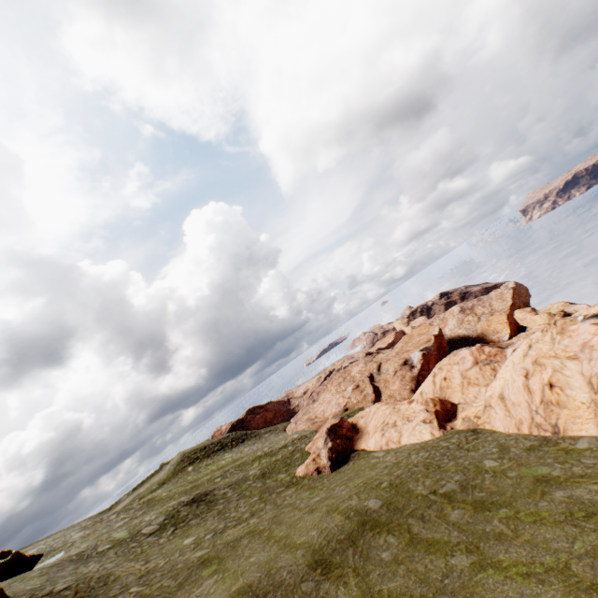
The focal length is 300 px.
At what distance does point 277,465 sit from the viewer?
35.7m

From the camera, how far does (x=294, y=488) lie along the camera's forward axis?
27469 millimetres

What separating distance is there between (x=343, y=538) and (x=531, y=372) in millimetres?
16071

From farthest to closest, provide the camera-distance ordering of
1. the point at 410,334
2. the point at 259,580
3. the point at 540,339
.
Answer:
the point at 410,334
the point at 540,339
the point at 259,580

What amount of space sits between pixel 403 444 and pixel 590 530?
18.1m

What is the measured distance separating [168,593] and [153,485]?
4951 centimetres

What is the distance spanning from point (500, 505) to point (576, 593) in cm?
557

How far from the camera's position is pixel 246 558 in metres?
16.5

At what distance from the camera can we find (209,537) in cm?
2147

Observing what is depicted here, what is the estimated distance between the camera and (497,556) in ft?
35.2

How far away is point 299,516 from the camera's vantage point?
19.7 m

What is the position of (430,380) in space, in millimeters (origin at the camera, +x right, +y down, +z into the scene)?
(15518, 9664, 35344)

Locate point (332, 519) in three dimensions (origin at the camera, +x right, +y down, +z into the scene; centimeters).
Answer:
(182, 1210, 1638)

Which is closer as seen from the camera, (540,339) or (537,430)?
(537,430)

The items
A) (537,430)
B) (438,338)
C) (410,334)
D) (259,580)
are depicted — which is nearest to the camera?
(259,580)

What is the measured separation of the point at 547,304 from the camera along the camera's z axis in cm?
6788

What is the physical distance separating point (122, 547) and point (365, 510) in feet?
65.3

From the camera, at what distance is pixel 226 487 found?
3209cm

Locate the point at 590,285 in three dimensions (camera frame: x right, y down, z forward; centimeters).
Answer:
(6127, -285, 6294)

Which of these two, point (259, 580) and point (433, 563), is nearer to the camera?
point (433, 563)

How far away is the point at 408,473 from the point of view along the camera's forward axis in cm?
1927

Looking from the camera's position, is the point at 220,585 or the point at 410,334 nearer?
the point at 220,585

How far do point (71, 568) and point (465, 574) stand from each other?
81.7 feet
